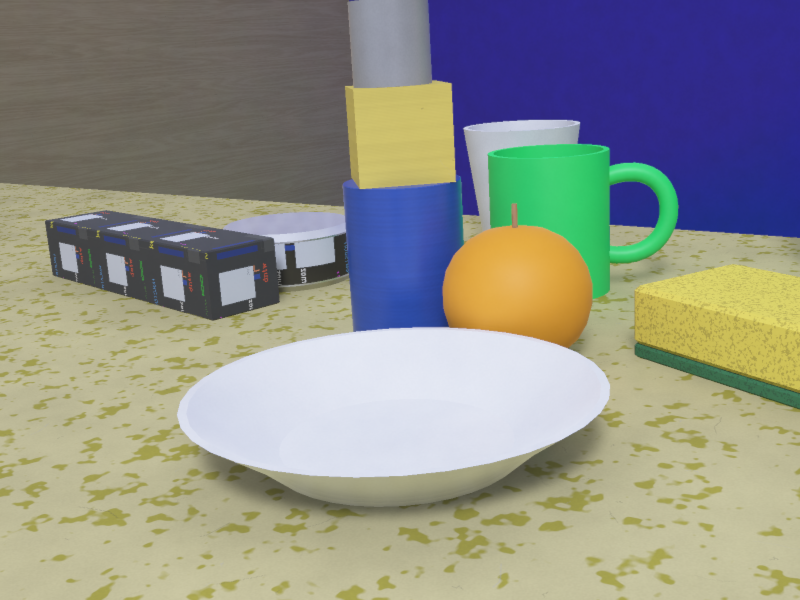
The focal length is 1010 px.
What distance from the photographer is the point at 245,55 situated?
4.017m

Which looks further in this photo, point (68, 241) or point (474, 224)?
point (474, 224)

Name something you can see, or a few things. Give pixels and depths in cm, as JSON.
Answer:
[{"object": "box", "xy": [166, 262], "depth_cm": 56.5}, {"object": "mug", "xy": [576, 200], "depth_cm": 52.4}]

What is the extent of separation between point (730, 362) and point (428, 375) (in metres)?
0.119

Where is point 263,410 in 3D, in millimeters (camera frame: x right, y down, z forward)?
(-51, 41, 375)

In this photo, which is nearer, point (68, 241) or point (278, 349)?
point (278, 349)

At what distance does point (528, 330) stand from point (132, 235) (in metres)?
0.284

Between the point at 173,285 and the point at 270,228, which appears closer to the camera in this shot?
the point at 173,285

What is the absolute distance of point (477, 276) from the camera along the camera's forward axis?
1.363 feet

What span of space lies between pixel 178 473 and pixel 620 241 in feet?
1.365

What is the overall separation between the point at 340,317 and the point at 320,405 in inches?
5.89

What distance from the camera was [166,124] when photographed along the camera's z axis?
149.18 inches

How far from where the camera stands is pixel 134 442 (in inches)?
14.94

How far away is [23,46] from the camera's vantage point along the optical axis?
3345mm

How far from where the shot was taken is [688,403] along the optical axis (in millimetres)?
385

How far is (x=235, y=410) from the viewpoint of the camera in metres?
0.364

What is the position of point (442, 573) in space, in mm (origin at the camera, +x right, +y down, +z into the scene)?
(12, 74, 274)

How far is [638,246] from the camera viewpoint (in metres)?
0.552
